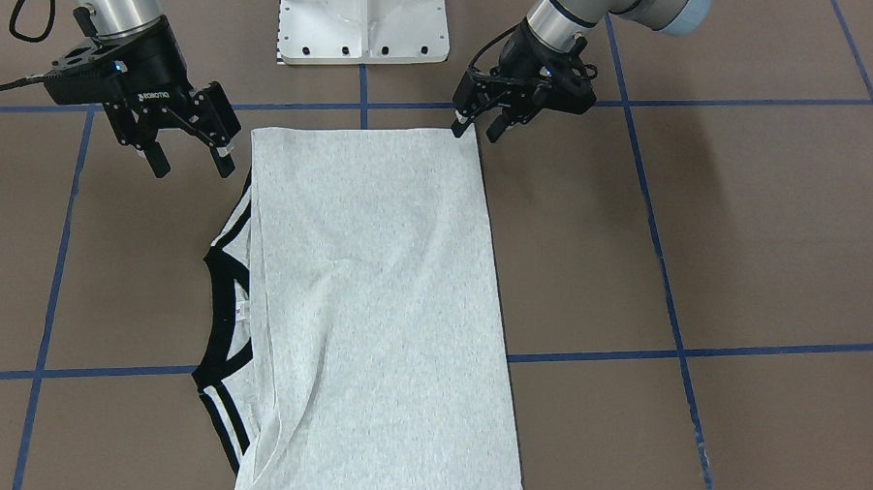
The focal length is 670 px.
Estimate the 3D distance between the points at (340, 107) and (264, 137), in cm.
13.3
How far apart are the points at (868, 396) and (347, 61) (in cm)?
85.0
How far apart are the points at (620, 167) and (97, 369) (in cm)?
75.6
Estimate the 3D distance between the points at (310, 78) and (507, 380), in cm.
54.3
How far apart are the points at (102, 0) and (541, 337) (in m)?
0.612
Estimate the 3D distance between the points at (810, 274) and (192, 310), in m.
0.830
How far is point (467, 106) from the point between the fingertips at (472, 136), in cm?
8.1
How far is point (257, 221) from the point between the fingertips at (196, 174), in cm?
13.8
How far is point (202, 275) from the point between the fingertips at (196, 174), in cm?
15.9
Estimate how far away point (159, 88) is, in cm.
67.4
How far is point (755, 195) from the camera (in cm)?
96.4
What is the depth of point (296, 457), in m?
0.766
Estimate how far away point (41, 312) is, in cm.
84.5
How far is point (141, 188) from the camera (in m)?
0.924
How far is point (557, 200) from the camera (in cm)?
94.8
